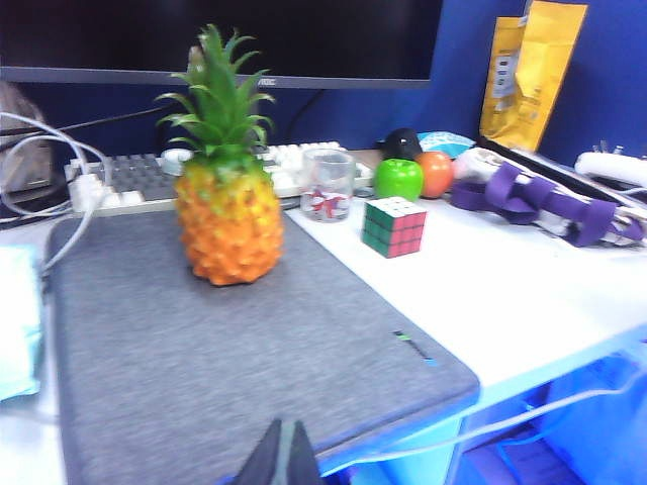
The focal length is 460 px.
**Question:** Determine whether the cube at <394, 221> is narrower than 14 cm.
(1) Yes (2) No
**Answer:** 1

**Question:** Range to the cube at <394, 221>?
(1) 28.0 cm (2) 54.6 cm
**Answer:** 2

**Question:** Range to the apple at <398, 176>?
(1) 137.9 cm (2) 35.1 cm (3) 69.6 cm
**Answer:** 3

